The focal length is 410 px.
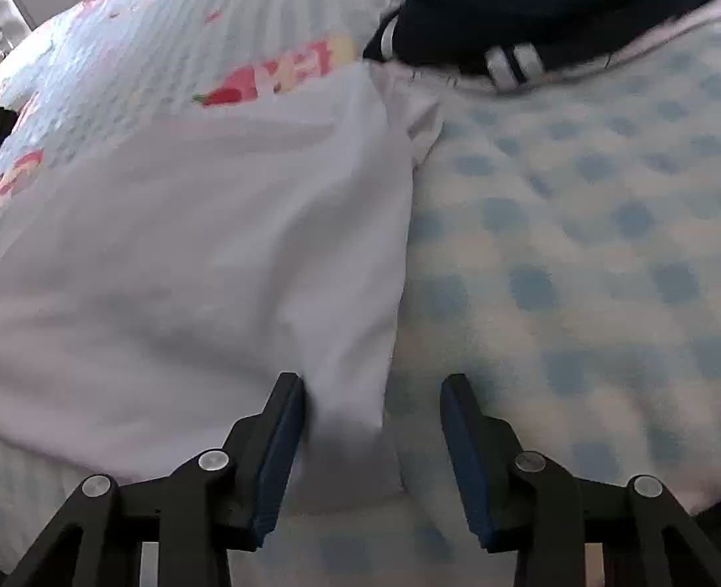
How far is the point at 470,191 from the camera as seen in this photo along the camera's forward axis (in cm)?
15.3

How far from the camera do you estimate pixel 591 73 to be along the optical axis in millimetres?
181

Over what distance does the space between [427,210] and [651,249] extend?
0.285ft

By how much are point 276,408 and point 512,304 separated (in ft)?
0.261

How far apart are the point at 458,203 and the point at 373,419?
0.086 meters

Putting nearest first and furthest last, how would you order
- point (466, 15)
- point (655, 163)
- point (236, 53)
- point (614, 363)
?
point (614, 363), point (655, 163), point (466, 15), point (236, 53)

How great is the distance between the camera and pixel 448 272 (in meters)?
0.137

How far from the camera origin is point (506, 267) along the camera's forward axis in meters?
0.133

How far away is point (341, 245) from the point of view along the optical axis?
5.55 inches

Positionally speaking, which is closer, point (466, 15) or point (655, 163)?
point (655, 163)

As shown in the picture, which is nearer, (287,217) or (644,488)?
(644,488)

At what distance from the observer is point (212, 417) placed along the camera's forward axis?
13.5 centimetres

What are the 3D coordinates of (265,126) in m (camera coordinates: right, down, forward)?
(-0.045, -0.077, 0.176)

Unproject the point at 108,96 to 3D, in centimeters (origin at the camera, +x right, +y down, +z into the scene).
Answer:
(-29.4, -22.4, 36.9)

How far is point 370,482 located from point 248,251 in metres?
0.090

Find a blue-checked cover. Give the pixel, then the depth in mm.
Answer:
(670,247), 117 mm

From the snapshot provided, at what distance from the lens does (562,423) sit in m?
0.108

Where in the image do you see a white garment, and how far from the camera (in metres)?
(174, 260), 0.154 metres

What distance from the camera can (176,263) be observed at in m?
0.154
